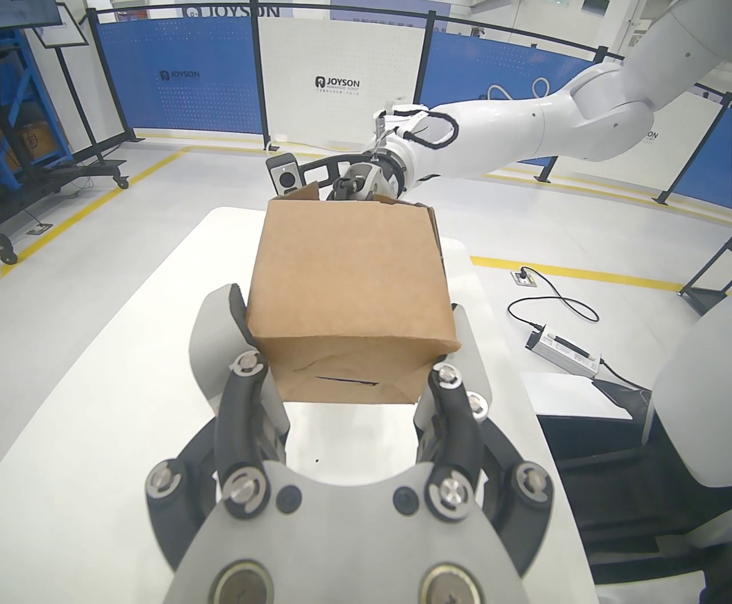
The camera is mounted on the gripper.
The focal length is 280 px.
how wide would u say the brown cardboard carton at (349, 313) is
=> 7.6 centimeters
